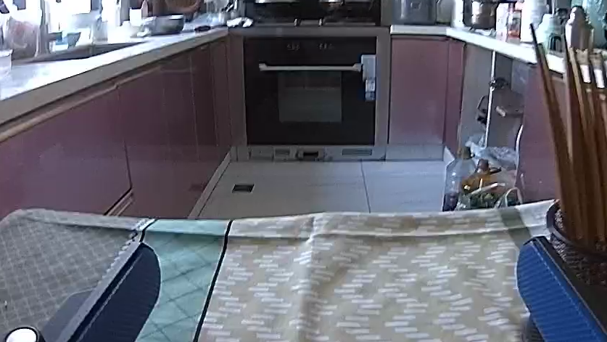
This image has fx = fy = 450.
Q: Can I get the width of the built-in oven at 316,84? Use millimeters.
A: 801mm.
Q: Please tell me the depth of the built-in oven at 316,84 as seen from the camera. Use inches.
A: 98.4in.
